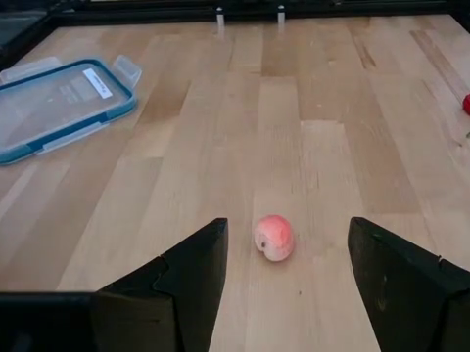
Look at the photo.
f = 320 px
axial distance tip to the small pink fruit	104 millimetres
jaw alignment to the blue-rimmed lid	282 millimetres to the left, then 2 millimetres up
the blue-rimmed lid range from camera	377 millimetres
